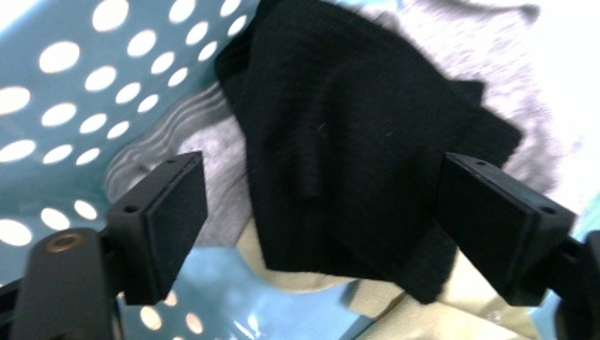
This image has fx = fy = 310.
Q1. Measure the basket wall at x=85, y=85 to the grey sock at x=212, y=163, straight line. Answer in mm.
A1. 47mm

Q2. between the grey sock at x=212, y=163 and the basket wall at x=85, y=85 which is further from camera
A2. the grey sock

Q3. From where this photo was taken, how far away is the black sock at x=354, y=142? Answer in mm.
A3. 99mm

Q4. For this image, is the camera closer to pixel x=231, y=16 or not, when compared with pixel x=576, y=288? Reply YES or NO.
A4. NO

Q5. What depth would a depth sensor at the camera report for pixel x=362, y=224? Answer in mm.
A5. 98mm

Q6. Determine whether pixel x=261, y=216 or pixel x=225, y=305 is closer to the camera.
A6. pixel x=261, y=216

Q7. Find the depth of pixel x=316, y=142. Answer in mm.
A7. 103mm

